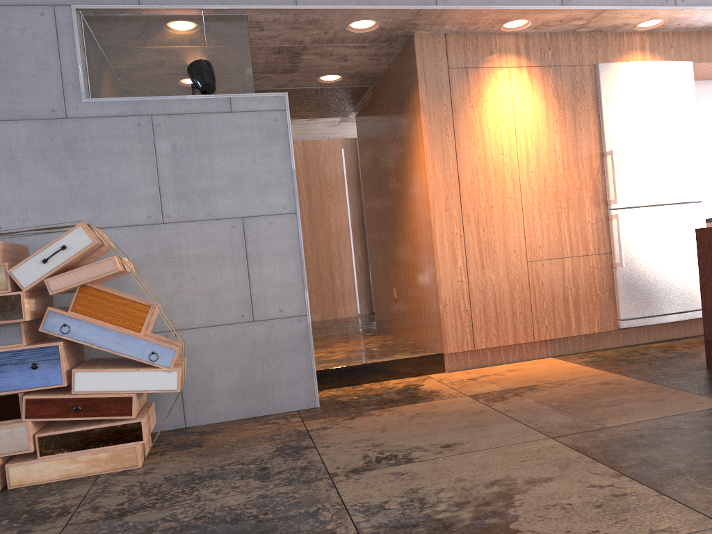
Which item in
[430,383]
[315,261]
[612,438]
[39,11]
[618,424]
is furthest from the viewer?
[315,261]

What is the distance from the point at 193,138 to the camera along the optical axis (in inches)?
158

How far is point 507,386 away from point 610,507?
2.10m

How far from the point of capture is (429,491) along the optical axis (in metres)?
2.50

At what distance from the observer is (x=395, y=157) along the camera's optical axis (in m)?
5.73

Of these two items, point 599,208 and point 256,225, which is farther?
point 599,208

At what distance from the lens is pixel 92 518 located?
2572mm

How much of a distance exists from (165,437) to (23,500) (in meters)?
0.97

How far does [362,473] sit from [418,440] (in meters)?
0.51

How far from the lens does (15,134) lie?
376cm

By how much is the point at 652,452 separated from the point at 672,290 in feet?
10.1

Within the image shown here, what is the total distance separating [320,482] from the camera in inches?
107

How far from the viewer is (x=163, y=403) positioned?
397cm

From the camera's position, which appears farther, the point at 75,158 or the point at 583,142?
the point at 583,142

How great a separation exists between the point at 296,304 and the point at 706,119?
467 centimetres

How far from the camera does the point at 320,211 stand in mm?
9146

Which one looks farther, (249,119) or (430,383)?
(430,383)

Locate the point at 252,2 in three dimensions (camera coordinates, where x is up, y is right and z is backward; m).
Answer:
(1.85, -0.87, -4.09)

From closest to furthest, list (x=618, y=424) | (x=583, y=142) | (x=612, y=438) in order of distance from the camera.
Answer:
(x=612, y=438)
(x=618, y=424)
(x=583, y=142)

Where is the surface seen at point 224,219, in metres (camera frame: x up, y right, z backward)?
(0.40, -1.04, -4.06)

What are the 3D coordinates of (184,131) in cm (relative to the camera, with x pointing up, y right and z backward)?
(97, -128, -399)

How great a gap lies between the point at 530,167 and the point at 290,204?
2.13 m

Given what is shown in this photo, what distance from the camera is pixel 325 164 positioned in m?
9.16
